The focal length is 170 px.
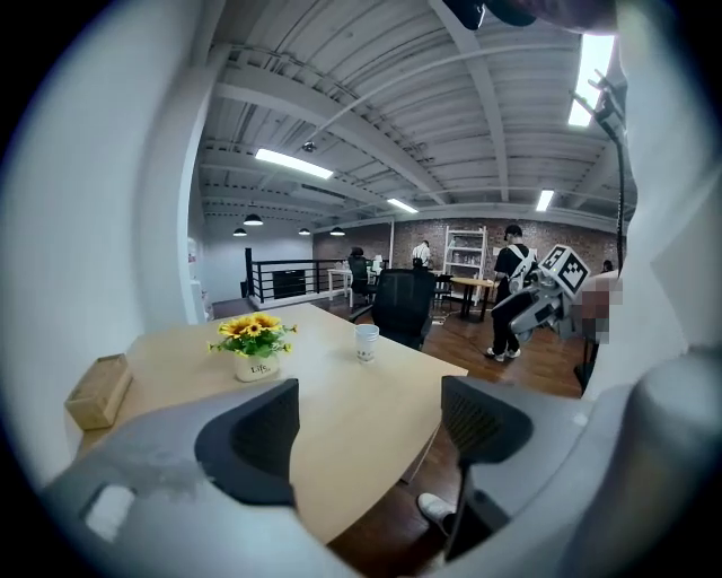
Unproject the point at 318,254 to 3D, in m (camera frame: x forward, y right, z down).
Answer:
(6.589, -1.849, -1.535)

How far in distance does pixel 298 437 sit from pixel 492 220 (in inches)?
203.45

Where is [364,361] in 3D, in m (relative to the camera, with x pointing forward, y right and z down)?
(0.500, 0.000, 0.211)

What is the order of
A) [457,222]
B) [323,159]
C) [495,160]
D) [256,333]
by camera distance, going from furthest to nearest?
1. [457,222]
2. [323,159]
3. [495,160]
4. [256,333]

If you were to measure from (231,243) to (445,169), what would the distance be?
6.275 m

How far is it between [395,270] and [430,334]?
142.8cm

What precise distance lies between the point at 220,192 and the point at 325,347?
5.142 meters

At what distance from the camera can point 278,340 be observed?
1.416 feet

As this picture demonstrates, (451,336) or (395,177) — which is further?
(395,177)

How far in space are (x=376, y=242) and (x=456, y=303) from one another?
319.4 cm

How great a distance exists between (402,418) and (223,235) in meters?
6.525

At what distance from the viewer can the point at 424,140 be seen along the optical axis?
2032 mm

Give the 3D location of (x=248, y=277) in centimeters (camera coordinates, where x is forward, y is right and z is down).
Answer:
(358.7, -276.0, -37.5)

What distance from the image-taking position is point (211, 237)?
13.579ft

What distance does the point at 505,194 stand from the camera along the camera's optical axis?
2.760 m

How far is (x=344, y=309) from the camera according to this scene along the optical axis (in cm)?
332.2

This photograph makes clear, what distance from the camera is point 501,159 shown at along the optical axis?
169.0 cm

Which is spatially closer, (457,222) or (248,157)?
(248,157)

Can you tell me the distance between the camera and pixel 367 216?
18.496ft

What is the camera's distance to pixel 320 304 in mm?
3605

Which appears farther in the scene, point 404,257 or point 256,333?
point 404,257

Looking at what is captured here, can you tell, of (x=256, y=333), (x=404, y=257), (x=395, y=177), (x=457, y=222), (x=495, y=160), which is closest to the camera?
(x=256, y=333)

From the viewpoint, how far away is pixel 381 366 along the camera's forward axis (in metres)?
0.489
